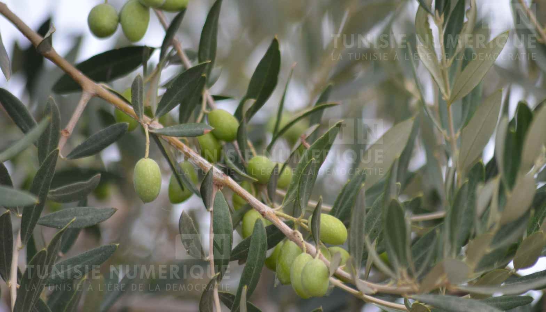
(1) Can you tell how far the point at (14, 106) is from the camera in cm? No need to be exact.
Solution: 38
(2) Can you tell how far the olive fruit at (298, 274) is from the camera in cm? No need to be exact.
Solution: 33
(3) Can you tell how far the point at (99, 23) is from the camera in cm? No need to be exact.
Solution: 41
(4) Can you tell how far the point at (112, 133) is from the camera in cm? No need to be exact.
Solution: 38
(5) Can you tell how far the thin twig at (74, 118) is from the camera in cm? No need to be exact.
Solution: 37
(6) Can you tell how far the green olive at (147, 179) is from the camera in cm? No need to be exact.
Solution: 37
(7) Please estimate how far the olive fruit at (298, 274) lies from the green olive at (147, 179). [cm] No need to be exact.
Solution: 8
